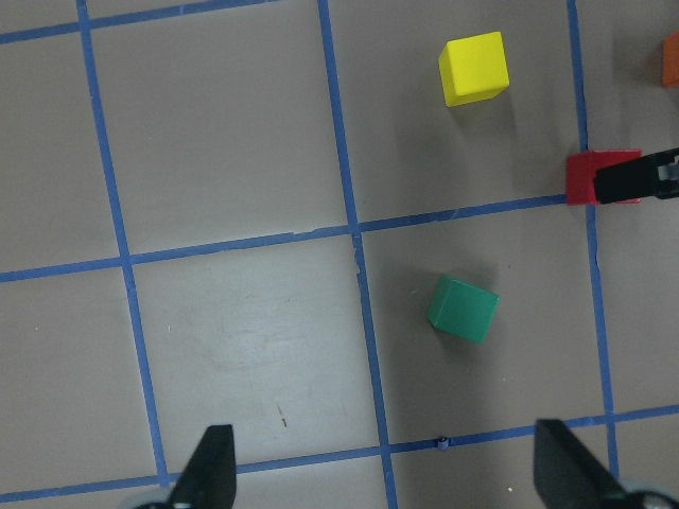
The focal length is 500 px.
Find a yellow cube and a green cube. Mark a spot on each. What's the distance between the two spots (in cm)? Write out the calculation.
Yellow cube: at (472, 64), depth ≈ 44.2 cm
Green cube: at (460, 312), depth ≈ 46.3 cm
Gap across the image ≈ 22.4 cm
Depth gap = 46.3 − 44.2 = 2.1 cm
Total distance = √(gap across the image² + depth gap²) = √(22.4² + 2.1²) = 22.5 cm
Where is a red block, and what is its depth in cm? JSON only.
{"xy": [584, 164], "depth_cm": 46.4}
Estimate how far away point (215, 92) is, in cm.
48.9
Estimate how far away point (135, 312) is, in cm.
51.9
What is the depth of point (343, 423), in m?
0.534
